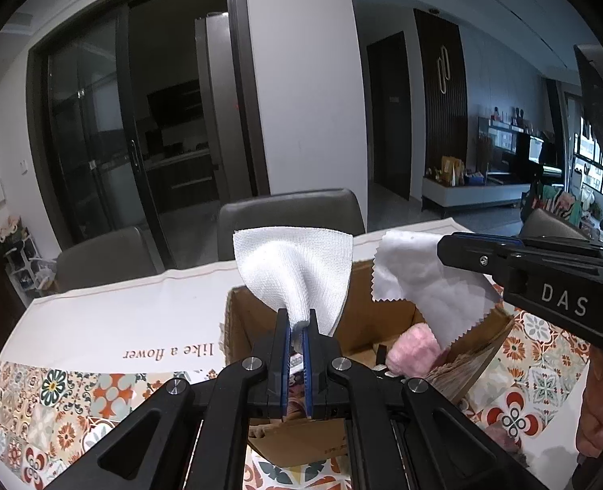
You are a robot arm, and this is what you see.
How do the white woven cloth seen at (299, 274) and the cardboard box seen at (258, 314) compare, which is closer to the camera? white woven cloth
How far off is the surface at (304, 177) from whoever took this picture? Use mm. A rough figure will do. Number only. 1326
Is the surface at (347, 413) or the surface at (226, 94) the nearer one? surface at (347, 413)
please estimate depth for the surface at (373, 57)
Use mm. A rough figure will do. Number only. 2474
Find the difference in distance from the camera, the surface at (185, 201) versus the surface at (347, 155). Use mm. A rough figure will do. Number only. 1649
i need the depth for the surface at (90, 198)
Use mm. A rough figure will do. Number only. 1140
